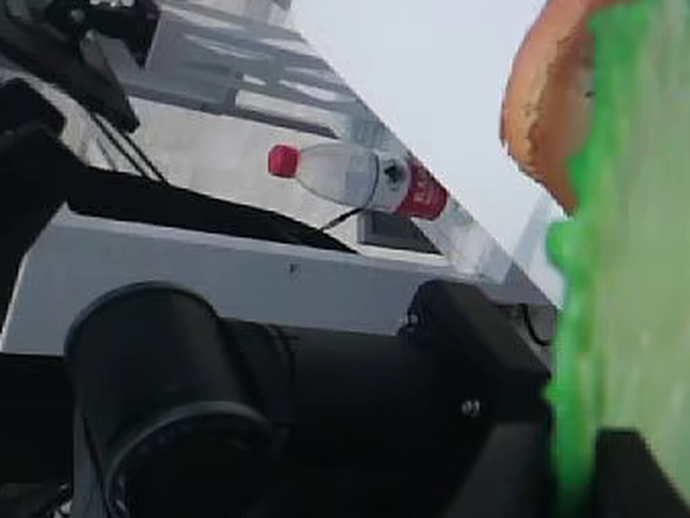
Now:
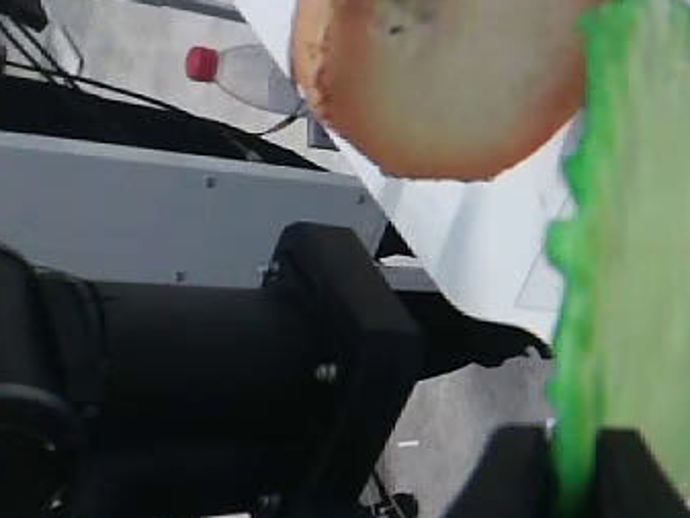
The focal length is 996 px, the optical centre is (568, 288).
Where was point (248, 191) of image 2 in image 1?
[326, 276]
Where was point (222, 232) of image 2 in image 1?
[299, 316]
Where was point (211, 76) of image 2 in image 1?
[292, 172]
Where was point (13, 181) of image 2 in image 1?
[118, 267]
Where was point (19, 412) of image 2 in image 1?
[232, 432]
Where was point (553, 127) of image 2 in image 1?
out of view
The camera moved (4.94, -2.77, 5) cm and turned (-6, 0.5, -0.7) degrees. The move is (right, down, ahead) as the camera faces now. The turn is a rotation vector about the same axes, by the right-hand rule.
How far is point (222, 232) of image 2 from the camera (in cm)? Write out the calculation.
Match in image 1: (299, 316)
Lens distortion: small
Corrected for the turn = (299, 316) rotated by (6, -0.5, 0.7) degrees = (289, 208)
Parallax in x = 289 − 222 = 67 px
Pixels from centre = 289 − 568 = -279 px
Depth = (focal length × move right − pixels from centre × move ahead) / parallax = (996 × 4.94 − (-279) × 5) / 67 = (4920.24 − (-1395)) / 67 = 6315.24 / 67 = 94.3 cm
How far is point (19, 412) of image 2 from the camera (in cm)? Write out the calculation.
Match in image 1: (232, 432)
Lens distortion: small
Corrected for the turn = (232, 432) rotated by (6, -0.5, 0.7) degrees = (224, 323)
Parallax in x = 224 − 19 = 205 px
Pixels from centre = 224 − 568 = -344 px
Depth = (focal length × move right − pixels from centre × move ahead) / parallax = (996 × 4.94 − (-344) × 5) / 205 = (4920.24 − (-1720)) / 205 = 6640.24 / 205 = 32.4 cm
